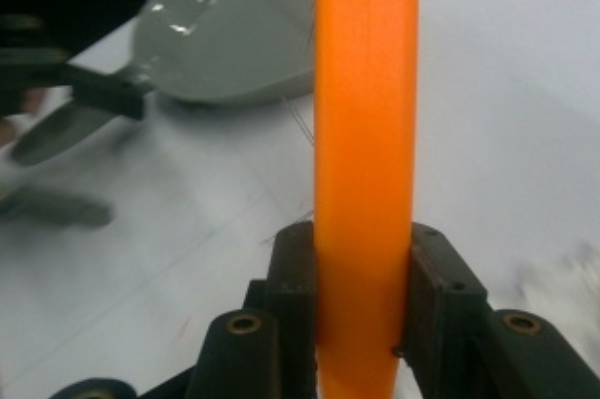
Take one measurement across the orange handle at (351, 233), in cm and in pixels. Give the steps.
Physical size ≈ 2.1 cm
Opposite edges: (314, 233), (409, 233)
Apparent size = 409 - 314 = 95 px
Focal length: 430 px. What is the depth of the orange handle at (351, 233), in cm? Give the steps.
Depth = focal length * physical size / apparent size = 430 * 2.1 / 95 = 9.5 cm
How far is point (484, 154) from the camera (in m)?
0.221
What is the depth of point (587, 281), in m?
0.180
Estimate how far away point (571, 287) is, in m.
0.181
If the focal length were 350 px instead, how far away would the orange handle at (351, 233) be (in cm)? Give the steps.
Depth = focal length * physical size / apparent size = 350 * 2.1 / 95 = 7.7 cm
